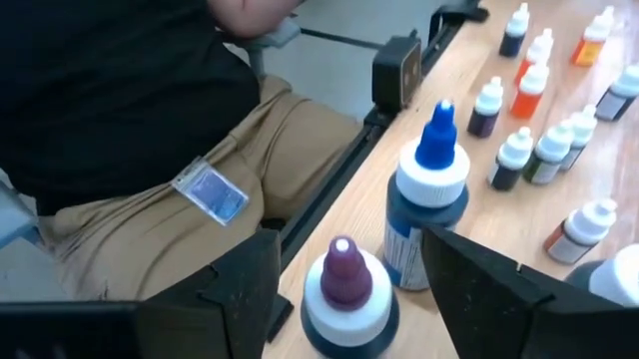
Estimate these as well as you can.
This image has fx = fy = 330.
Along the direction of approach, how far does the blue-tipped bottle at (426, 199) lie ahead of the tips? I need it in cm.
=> 2.1 centimetres along the approach axis.
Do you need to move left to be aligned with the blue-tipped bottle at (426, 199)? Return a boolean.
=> false
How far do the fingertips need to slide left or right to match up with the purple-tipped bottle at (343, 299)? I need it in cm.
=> Probably 0.4 centimetres left.
